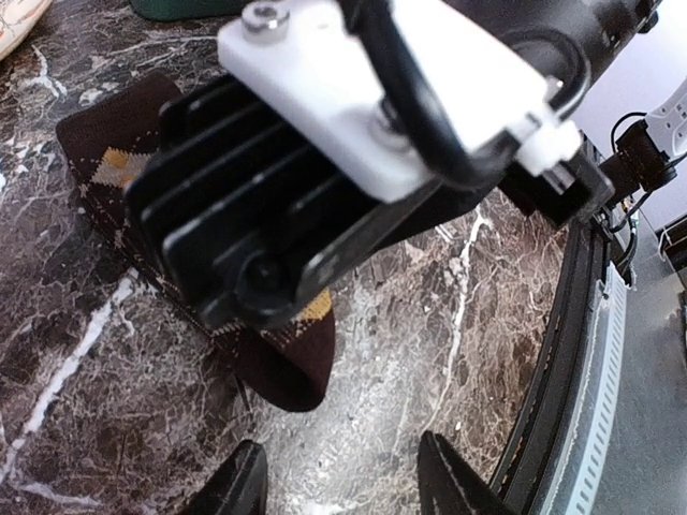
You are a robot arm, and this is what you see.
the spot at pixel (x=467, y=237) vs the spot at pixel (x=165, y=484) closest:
spot at pixel (x=165, y=484)
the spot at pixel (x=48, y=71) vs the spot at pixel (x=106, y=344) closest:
spot at pixel (x=106, y=344)
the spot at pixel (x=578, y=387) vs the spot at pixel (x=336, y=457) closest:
spot at pixel (x=336, y=457)
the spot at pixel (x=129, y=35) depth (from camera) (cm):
20
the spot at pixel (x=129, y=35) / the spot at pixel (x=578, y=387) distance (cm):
44
